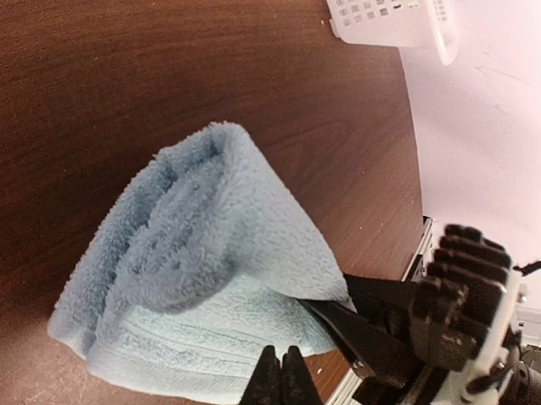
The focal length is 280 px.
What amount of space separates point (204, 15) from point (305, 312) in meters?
0.194

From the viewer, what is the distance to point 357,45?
0.282 m

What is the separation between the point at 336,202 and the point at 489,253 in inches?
7.68

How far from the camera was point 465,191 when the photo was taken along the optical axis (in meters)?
0.494

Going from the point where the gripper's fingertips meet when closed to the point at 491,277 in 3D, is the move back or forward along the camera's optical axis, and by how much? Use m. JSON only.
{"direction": "back", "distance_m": 0.034}

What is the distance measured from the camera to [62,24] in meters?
0.083

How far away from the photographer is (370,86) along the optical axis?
1.008 ft

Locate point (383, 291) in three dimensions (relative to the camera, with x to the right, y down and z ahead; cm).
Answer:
(5.8, 4.4, 14.6)

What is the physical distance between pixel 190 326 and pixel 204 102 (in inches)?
4.73

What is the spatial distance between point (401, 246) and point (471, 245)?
39.1 cm

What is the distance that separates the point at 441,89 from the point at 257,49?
0.417 meters

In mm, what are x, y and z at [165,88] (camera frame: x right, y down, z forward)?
(-57, -63, 128)

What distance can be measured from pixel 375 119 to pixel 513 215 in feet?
1.346

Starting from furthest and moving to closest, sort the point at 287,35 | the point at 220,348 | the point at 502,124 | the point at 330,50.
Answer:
1. the point at 502,124
2. the point at 330,50
3. the point at 287,35
4. the point at 220,348

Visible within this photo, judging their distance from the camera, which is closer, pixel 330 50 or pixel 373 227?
pixel 330 50

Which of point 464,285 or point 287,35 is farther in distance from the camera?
point 287,35

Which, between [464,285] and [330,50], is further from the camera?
[330,50]

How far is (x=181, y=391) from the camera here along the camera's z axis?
0.402 feet

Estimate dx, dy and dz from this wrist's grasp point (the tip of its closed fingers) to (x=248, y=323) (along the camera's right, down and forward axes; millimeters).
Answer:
(-17, 10, 57)

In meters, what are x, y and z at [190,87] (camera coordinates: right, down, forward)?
(-0.047, -0.067, 0.139)

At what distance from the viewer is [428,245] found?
1.828 ft

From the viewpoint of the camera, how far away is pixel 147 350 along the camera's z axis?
110 mm

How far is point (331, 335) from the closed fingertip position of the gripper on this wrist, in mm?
80

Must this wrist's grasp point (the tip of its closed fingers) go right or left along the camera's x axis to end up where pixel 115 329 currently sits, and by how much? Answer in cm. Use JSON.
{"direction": "left", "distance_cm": 6.8}

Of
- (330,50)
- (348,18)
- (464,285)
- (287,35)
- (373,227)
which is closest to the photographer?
(464,285)

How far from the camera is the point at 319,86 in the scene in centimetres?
22.8

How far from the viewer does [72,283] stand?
0.094 m
